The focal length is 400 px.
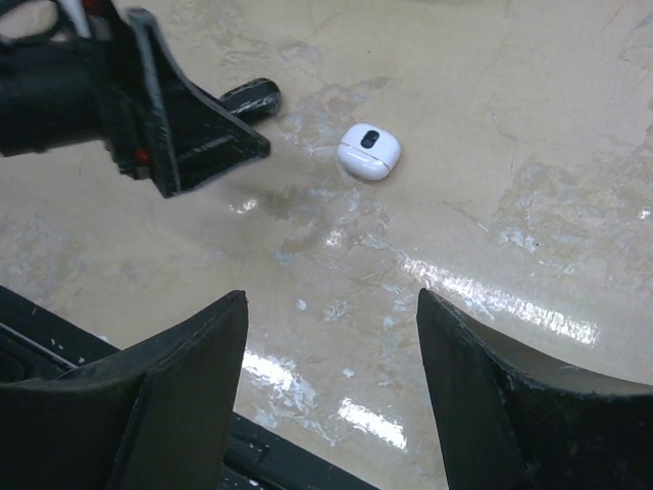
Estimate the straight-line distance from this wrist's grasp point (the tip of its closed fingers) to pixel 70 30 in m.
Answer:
0.19

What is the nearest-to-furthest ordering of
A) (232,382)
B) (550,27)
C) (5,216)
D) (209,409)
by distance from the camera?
1. (209,409)
2. (232,382)
3. (550,27)
4. (5,216)

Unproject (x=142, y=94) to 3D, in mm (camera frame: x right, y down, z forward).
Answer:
(-102, -84, 212)

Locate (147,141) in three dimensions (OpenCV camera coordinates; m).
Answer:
(-0.107, -0.063, 0.228)

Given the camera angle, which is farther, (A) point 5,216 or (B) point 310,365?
(A) point 5,216

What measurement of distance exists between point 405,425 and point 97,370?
28.6 centimetres

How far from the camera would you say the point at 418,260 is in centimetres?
34.1

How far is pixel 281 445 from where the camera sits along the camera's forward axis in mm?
334

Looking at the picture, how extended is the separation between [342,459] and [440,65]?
1.177ft

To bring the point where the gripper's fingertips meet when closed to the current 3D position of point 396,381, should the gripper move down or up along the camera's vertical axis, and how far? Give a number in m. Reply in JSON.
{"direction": "down", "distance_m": 0.087}

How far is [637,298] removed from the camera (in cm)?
30.1

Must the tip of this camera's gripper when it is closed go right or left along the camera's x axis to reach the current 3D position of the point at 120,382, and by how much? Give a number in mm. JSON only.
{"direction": "left", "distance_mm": 33}

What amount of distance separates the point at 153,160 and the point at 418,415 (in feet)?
0.87

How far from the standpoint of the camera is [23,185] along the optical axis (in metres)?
0.45

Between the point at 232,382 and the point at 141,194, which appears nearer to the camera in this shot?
the point at 232,382

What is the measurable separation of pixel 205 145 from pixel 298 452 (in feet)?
0.82

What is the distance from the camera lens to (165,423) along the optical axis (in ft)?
0.26

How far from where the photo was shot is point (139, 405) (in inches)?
2.66

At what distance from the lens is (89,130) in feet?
0.75

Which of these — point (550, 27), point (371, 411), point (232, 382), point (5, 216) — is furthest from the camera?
point (5, 216)

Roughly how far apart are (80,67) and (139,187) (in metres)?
0.22

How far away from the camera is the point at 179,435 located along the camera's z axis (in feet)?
0.28

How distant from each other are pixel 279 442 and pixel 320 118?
0.30m

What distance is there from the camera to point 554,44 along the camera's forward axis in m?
0.36

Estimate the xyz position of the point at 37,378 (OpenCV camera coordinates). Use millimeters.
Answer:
(-292, 124, 389)

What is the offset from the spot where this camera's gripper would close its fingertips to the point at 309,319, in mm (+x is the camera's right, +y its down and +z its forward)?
(-20, 41, 201)

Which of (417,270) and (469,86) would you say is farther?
(469,86)
